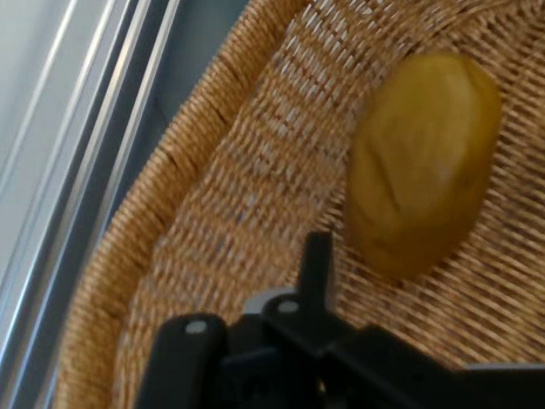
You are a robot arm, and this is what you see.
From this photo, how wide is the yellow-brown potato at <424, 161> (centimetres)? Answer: Around 5.4 centimetres, I'd say.
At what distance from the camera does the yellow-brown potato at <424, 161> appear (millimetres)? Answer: Somewhere near 257 millimetres.
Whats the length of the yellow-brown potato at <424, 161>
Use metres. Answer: Approximately 0.091 metres.
